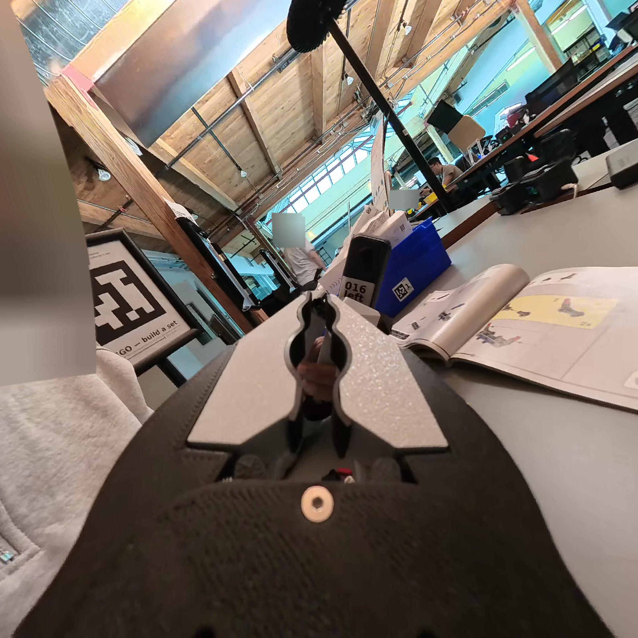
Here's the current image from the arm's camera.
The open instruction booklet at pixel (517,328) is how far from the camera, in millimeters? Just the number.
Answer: 216
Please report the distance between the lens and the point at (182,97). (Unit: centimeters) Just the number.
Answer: 188.4
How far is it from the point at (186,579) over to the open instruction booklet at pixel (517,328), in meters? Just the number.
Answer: 0.253
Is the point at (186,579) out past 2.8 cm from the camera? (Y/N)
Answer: Y.
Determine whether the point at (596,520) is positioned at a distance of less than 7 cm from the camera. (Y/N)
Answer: N.
